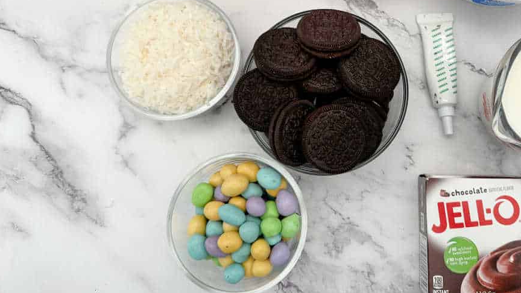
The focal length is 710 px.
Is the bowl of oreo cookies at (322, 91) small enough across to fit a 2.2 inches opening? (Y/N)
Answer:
N
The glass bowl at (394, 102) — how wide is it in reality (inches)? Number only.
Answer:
4.7
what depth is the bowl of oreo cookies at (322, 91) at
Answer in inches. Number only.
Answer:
18.6
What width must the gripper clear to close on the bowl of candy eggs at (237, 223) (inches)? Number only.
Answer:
3.9
